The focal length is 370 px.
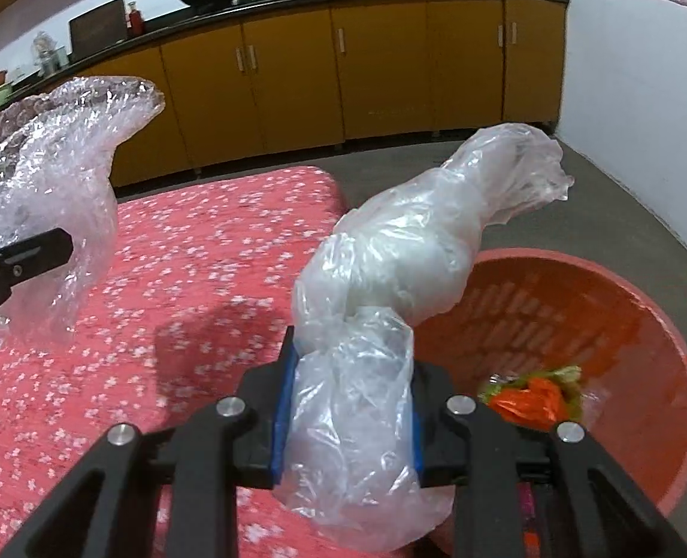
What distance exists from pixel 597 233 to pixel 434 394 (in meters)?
1.308

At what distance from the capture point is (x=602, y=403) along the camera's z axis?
28.9cm

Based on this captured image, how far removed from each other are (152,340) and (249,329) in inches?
3.58

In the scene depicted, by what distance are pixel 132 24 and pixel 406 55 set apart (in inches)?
60.24

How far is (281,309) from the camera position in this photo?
30.0 cm

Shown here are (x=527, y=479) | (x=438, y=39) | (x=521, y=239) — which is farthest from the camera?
(x=438, y=39)

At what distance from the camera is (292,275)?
330 mm

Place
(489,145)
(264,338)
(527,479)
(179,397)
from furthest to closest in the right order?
1. (264,338)
2. (179,397)
3. (489,145)
4. (527,479)

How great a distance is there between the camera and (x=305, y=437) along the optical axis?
0.263 feet

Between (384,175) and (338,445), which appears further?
(384,175)

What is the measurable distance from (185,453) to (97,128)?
0.171 meters

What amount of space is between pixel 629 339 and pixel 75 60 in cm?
257.8

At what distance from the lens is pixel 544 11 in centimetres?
116.8

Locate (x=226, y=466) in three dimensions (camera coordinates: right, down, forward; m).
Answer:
(-0.023, 0.037, 0.063)

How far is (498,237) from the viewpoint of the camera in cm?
110.9

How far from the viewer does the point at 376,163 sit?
155.1cm

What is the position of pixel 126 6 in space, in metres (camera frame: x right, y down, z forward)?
(-1.252, -1.507, 1.371)

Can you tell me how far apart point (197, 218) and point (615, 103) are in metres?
1.627

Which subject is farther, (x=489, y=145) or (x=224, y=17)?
(x=224, y=17)

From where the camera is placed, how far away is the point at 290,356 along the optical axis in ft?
0.326

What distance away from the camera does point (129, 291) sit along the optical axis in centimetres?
33.7

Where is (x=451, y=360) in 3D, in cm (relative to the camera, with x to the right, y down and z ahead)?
(11.1, 8.5, 36.4)

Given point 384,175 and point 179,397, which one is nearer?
point 179,397
